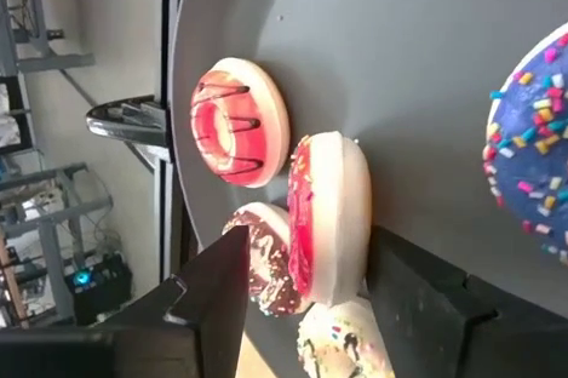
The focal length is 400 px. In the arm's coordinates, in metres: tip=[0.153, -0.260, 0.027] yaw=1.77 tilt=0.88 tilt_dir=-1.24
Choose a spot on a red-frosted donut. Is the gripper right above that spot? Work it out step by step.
Red-frosted donut: at (327, 212)
Where the gripper would land: (314, 246)
Gap right in the picture ≈ 0.005 m
Gap up in the picture ≈ 0.012 m
Picture right, in the arm's axes = (cos(yaw), sin(yaw)) = (cos(1.77), sin(1.77)) = (-0.198, 0.980)
Picture up, in the arm's axes = (-sin(yaw), cos(yaw)) = (-0.980, -0.198)
Move = gap right × picture right + gap up × picture up = 0.005 × (-0.198, 0.980) + 0.012 × (-0.980, -0.198) = (-0.013, 0.003) m
New position = tip + move = (0.153, -0.260) + (-0.013, 0.003) = (0.140, -0.257) m
Distance to move = √((-0.013)² + 0.003²) = 0.013 m
Lined up (within 0.02 m)? 0.013 < 0.02, so yes
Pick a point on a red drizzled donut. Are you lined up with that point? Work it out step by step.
Red drizzled donut: at (240, 121)
Where the gripper would land: (314, 246)
Gap right in the picture ≈ -0.048 m
Gap up in the picture ≈ 0.022 m
Picture right, in the arm's axes = (cos(yaw), sin(yaw)) = (cos(1.77), sin(1.77)) = (-0.198, 0.980)
Picture up, in the arm's axes = (-sin(yaw), cos(yaw)) = (-0.980, -0.198)
Move = gap right × picture right + gap up × picture up = -0.048 × (-0.198, 0.980) + 0.022 × (-0.980, -0.198) = (-0.012, -0.051) m
New position = tip + move = (0.153, -0.260) + (-0.012, -0.051) = (0.141, -0.311) m
Distance to move = √((-0.012)² + (-0.051)²) = 0.052 m
Lined up (within 0.02 m)? 0.052 ≥ 0.02, so no
